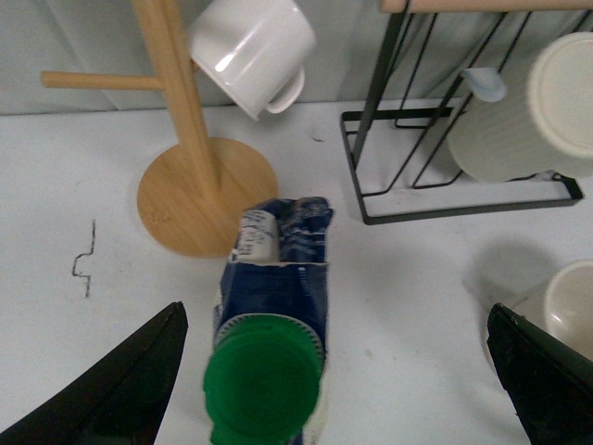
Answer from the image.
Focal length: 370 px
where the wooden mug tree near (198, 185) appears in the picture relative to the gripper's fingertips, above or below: above
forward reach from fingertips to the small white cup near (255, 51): 16 cm
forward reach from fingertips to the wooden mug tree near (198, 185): 21 cm
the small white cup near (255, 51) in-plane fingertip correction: left by 3 cm / up by 5 cm
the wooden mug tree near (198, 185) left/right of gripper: left
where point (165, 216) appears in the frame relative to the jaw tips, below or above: above
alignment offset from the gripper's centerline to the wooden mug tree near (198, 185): left by 9 cm / down by 5 cm
